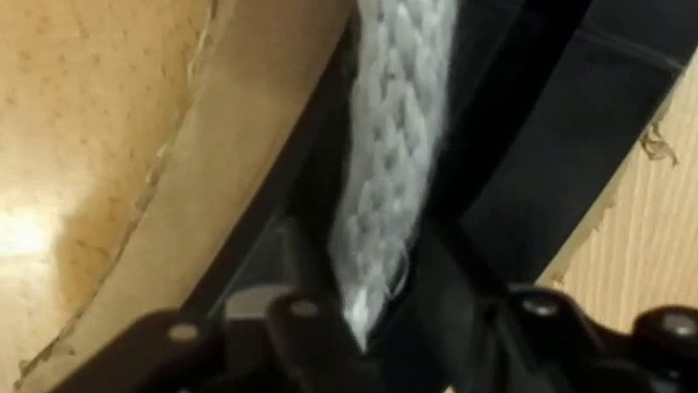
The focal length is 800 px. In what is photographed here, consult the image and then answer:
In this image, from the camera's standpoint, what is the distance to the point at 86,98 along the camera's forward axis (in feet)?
0.808

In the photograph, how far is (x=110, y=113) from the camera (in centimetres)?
25.0

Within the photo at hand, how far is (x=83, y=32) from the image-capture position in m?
0.239

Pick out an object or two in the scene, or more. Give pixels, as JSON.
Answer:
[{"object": "braided rope", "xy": [405, 16]}]

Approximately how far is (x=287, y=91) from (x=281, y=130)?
0.011 metres

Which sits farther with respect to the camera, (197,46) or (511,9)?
(197,46)

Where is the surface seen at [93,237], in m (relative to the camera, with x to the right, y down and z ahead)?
(-0.087, 0.014, 0.264)

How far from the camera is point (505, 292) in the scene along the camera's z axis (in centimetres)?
14.0

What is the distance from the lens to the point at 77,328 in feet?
0.759

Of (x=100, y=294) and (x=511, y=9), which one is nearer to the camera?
(x=511, y=9)

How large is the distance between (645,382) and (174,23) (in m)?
0.183

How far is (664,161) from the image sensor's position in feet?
0.983

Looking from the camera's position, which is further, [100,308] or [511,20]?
[100,308]

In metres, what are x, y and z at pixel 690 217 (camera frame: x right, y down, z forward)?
(0.124, 0.008, 0.311)

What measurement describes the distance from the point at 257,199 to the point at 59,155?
76mm

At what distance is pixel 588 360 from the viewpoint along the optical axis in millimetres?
109

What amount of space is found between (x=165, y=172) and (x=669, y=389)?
0.141 m

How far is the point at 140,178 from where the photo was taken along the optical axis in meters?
0.260
